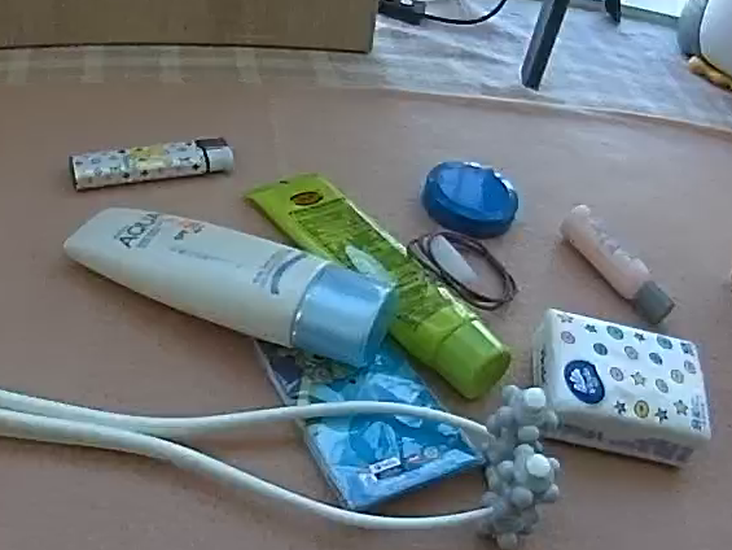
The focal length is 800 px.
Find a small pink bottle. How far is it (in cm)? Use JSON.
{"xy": [616, 261], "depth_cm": 36.8}
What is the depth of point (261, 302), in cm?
30.9
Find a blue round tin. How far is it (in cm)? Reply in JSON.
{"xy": [468, 196], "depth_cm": 38.9}
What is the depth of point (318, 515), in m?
0.278
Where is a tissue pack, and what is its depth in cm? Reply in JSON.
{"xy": [623, 388], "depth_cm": 30.0}
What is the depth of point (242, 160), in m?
0.412
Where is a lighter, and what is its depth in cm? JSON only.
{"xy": [150, 161], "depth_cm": 38.9}
